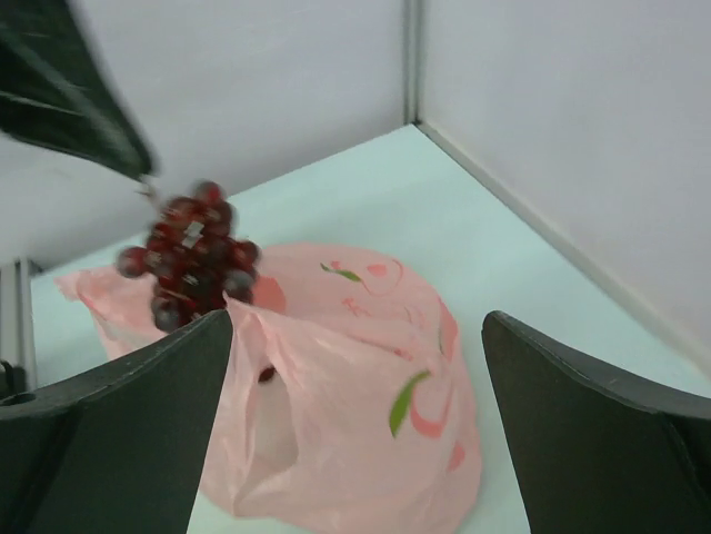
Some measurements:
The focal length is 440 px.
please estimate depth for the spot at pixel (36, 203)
644 millimeters

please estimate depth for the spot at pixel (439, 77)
745 millimeters

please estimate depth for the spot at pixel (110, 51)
560 millimeters

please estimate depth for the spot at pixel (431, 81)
770 millimeters

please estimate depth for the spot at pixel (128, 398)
84 millimeters

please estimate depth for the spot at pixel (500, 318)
137 millimeters

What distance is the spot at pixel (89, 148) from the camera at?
214 millimeters

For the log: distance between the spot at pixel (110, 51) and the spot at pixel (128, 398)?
633 millimeters

